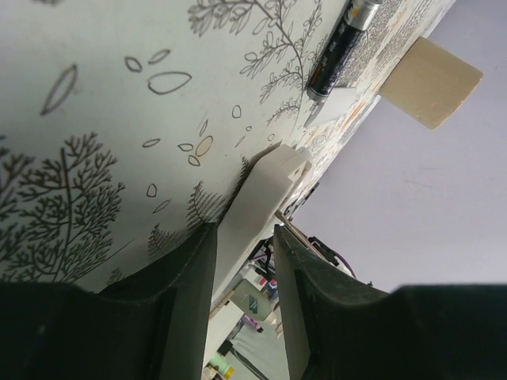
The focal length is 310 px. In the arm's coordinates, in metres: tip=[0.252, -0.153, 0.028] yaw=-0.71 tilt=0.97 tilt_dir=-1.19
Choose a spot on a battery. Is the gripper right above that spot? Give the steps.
Battery: at (360, 13)
Spot straight below the gripper: (230, 219)
Gap right in the image ~ 0.074 m
Gap up in the image ~ 0.066 m
Image right, in the arm's axes = (cos(yaw), sin(yaw)) = (cos(-0.71), sin(-0.71)) = (0.758, -0.652)
Image up, in the arm's axes = (-sin(yaw), cos(yaw)) = (0.652, 0.758)
Move = gap right * image right + gap up * image up = 0.074 * (0.758, -0.652) + 0.066 * (0.652, 0.758) = (0.099, 0.002) m
Target = tip + move = (0.252, -0.153) + (0.099, 0.002) = (0.351, -0.151) m
Length of the move = sqrt(0.099**2 + 0.002**2) = 0.099 m
Lined up (within 0.02 m)? 0.099 >= 0.02, so no
